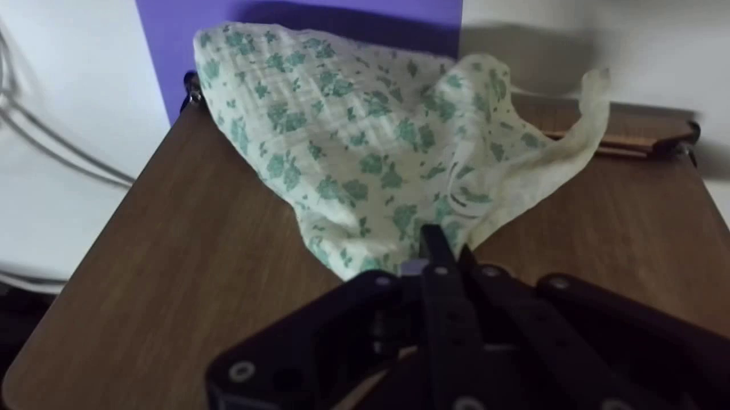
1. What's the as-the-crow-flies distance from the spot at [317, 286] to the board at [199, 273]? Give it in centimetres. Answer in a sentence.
The distance is about 6.9 cm.
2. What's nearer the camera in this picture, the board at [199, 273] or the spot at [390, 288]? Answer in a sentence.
The spot at [390, 288] is closer.
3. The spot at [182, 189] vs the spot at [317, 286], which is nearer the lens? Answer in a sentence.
The spot at [317, 286] is closer.
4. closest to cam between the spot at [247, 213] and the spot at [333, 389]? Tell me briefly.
The spot at [333, 389], by the look of it.
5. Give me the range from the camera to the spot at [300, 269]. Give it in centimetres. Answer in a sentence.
That's 24.8 cm.
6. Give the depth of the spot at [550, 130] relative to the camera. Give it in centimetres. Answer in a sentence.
The camera is 31.2 cm from the spot at [550, 130].
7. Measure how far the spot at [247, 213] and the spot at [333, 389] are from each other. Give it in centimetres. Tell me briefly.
Looks like 19.3 cm.
